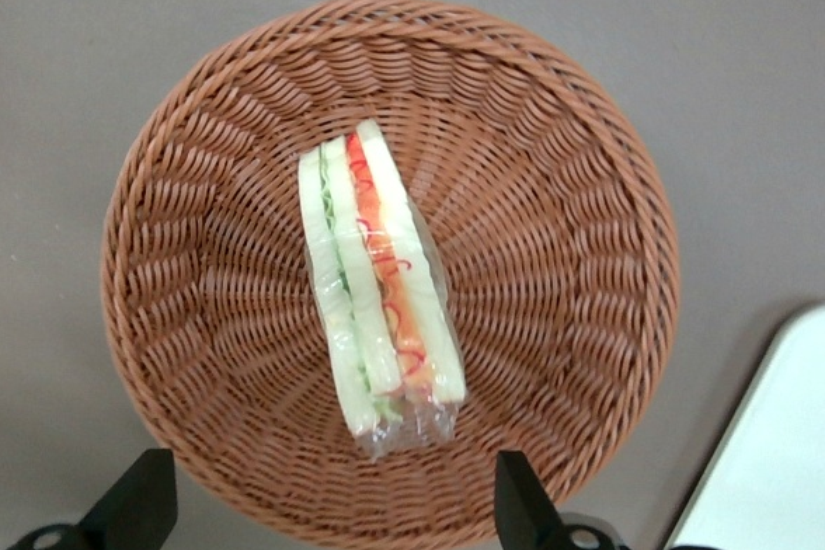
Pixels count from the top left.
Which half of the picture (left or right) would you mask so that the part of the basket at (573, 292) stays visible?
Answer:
left
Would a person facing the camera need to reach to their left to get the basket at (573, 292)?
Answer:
yes
